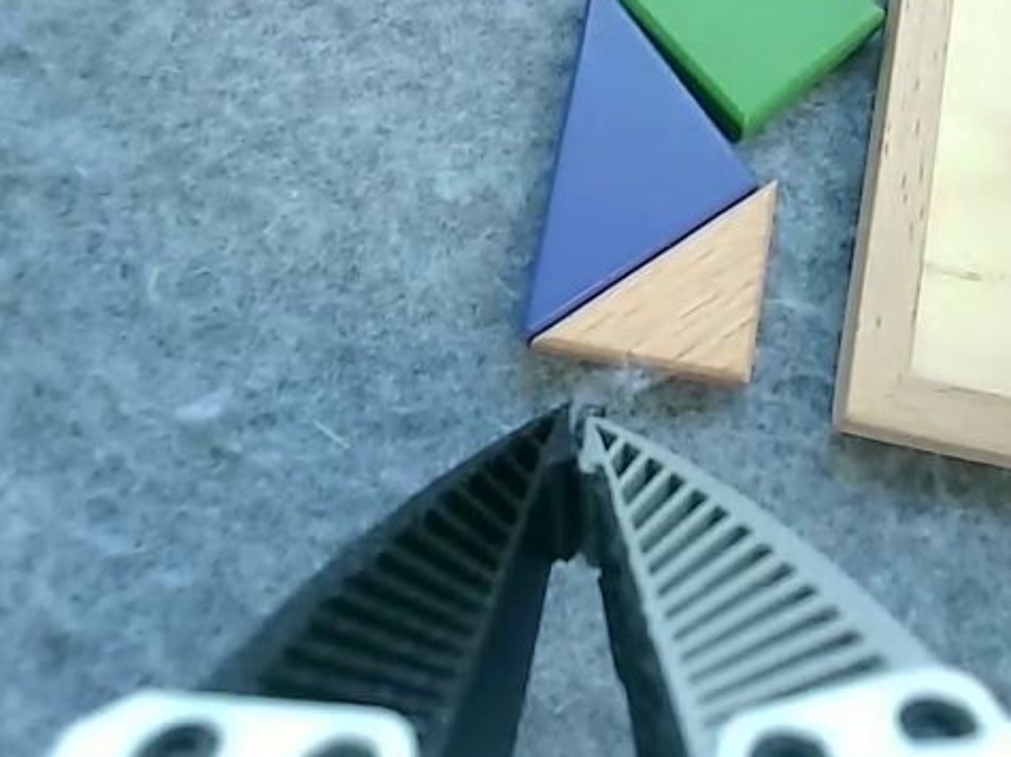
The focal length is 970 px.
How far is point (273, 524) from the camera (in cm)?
13.7
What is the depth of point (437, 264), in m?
0.149
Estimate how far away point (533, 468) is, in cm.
11.9
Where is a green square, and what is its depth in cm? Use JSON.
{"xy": [748, 7], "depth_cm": 16.0}
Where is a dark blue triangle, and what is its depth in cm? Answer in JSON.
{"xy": [637, 162], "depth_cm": 15.2}
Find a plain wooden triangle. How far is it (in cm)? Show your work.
Pixel: (680, 313)
Edge pixels: (652, 262), (732, 384)
Apparent span = sqrt((732 - 652)**2 + (384 - 262)**2) = 146 px
True span ~ 2.2 cm
Depth = focal length * true span / apparent span = 970 * 2.2 / 146 = 14.6 cm
